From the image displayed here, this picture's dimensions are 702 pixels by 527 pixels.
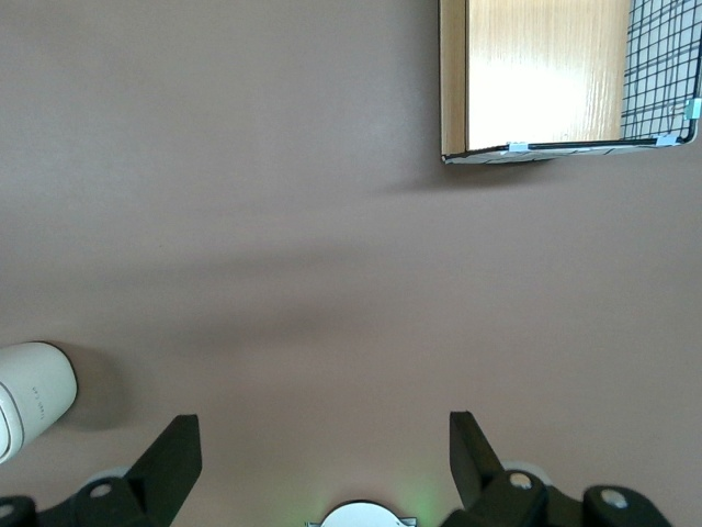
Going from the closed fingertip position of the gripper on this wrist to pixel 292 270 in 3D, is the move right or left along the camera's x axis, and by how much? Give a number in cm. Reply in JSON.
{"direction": "left", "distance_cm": 8.3}

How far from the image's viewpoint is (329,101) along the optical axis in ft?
1.879

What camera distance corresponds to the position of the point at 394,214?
60.2 centimetres

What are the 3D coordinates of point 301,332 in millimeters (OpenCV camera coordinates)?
(-83, 102, 638)

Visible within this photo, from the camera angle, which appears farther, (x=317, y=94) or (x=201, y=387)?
(x=201, y=387)

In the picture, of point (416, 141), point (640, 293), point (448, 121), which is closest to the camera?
point (448, 121)

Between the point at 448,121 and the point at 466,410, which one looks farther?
the point at 466,410

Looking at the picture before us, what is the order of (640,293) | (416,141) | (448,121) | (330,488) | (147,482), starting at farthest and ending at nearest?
(330,488)
(640,293)
(416,141)
(448,121)
(147,482)

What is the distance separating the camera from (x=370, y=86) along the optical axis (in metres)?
0.568

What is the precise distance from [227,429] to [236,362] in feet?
0.383

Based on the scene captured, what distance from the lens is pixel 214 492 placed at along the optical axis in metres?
0.695

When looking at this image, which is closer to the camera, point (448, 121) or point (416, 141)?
point (448, 121)

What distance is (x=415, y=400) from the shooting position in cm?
65.8

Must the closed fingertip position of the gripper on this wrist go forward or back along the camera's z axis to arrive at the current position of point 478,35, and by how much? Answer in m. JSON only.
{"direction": "forward", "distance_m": 0.252}

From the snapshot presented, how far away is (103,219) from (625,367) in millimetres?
813

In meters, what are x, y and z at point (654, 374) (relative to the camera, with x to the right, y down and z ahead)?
(0.461, 0.171, 0.647)

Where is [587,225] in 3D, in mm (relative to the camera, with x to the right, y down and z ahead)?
(332, -55, 603)

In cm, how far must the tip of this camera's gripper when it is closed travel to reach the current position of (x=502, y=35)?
40.3

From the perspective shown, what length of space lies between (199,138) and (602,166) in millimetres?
564

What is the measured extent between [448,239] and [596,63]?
0.276m

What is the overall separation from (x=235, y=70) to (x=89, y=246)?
0.331 m

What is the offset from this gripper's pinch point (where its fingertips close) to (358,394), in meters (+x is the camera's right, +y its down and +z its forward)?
(0.013, 0.149, 0.502)

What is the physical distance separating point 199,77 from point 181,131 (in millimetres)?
76

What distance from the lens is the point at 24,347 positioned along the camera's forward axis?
615mm

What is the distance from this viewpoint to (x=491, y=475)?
104 millimetres

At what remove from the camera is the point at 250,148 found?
58.6 centimetres

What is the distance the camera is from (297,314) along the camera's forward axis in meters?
0.633
